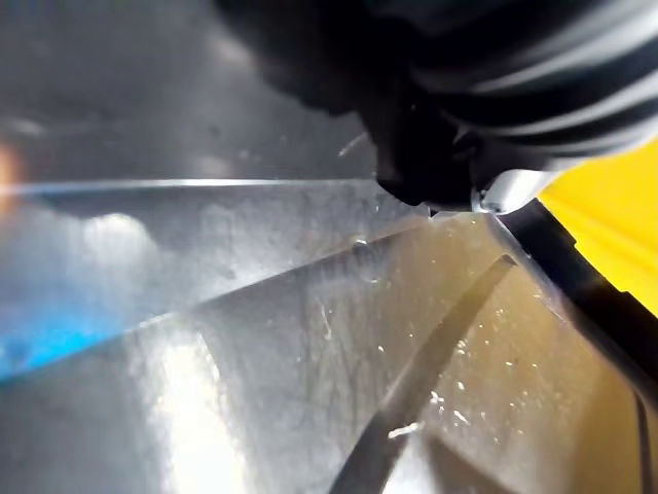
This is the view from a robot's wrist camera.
(1) Estimate depth: the spot at (284,98).
Solution: 6.7 cm
(2) Looking at this photo, what's the depth of the spot at (235,279)?
Solution: 7.3 cm
(3) Please verify whether the lens is less than 9.1 cm from the spot at (131,212). (Y/N)
Solution: Y
(4) the depth at the spot at (222,301)?
Solution: 7.1 cm
(5) distance from camera to the spot at (270,319)?
Solution: 7.6 cm
(6) Tell me the distance between the camera and the spot at (317,334).
Solution: 8.2 cm
